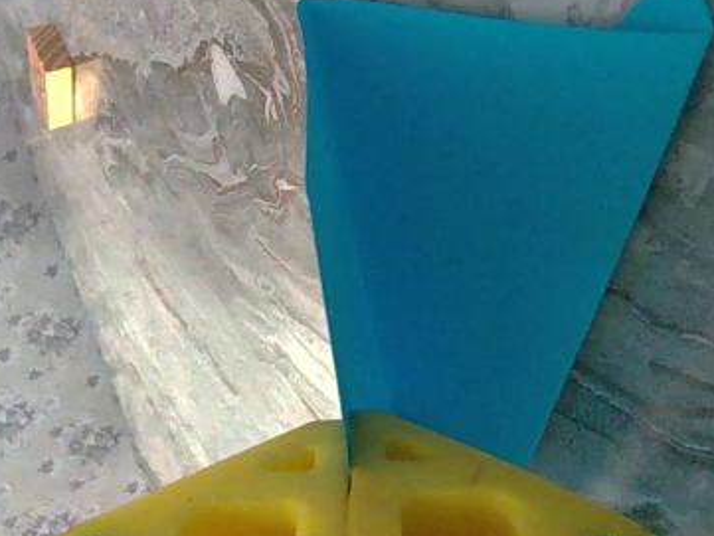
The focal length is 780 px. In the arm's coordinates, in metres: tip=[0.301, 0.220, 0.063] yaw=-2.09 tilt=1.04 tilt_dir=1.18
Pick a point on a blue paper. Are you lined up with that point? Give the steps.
Blue paper: pixel (485, 151)
Spot straight below the gripper: (627, 309)
Offset right in the picture ≈ -0.020 m
Offset up in the picture ≈ 0.021 m
Picture right, in the arm's axes = (cos(yaw), sin(yaw)) = (cos(-2.09), sin(-2.09)) = (-0.496, -0.868)
Picture up, in the arm's axes = (-sin(yaw), cos(yaw)) = (0.868, -0.496)
Move = offset right × picture right + offset up × picture up = -0.020 × (-0.496, -0.868) + 0.021 × (0.868, -0.496) = (0.028, 0.007) m
Goal = tip + move = (0.301, 0.220) + (0.028, 0.007) = (0.329, 0.227) m
Length of the move = √(0.028² + 0.007²) = 0.029 m
Lined up (within 0.02 m)? 0.029 ≥ 0.02, so no
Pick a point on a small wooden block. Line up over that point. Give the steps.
Small wooden block: pixel (50, 58)
Spot straight below the gripper: (627, 309)
Offset right in the picture ≈ -0.338 m
Offset up in the picture ≈ -0.078 m, ignoring height (the point only appears above the landing spot because of the viewpoint)
Picture right, in the arm's axes = (cos(yaw), sin(yaw)) = (cos(-2.09), sin(-2.09)) = (-0.496, -0.868)
Picture up, in the arm's axes = (-sin(yaw), cos(yaw)) = (0.868, -0.496)
Move = offset right × picture right + offset up × picture up = -0.338 × (-0.496, -0.868) + (-0.078) × (0.868, -0.496) = (0.100, 0.332) m
Goal = tip + move = (0.301, 0.220) + (0.100, 0.332) = (0.401, 0.552) m
Length of the move = √(0.100² + 0.332²) = 0.347 m
Already lined up (within 0.02 m)? 0.347 ≥ 0.02, so no
